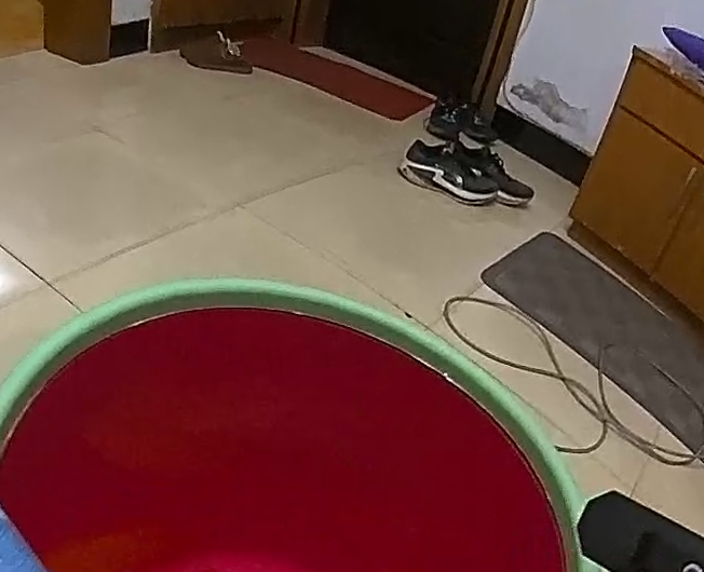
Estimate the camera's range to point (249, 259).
4.3 ft
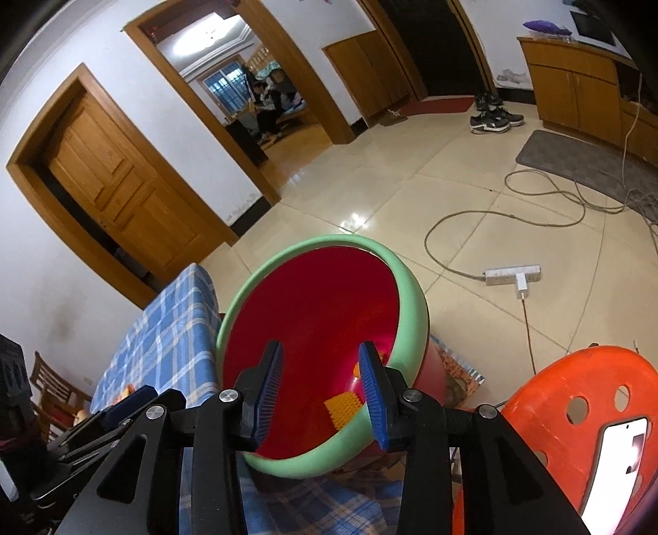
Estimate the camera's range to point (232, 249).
6.0 ft
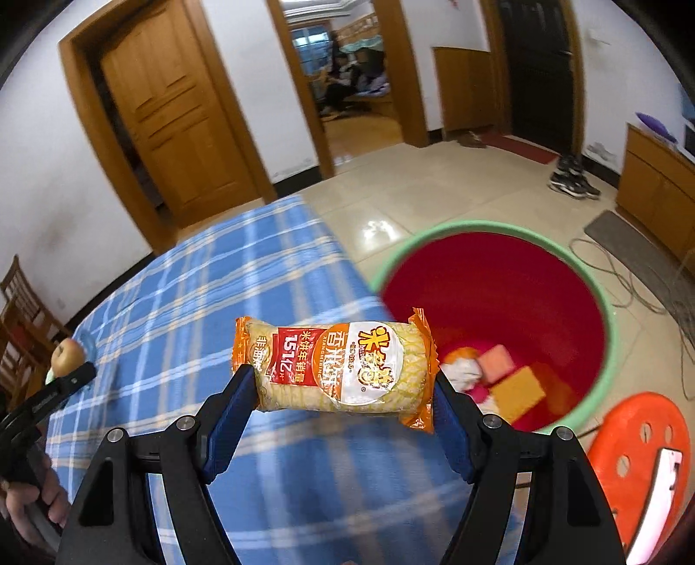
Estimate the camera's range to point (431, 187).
4.7 ft
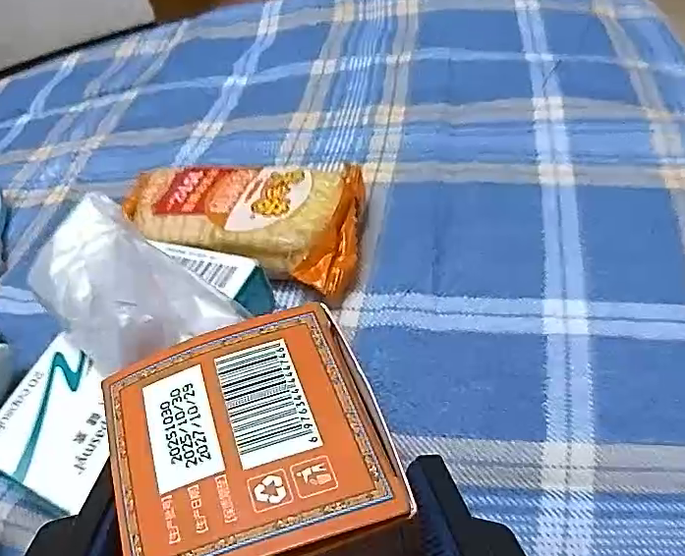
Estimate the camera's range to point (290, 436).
0.3 ft
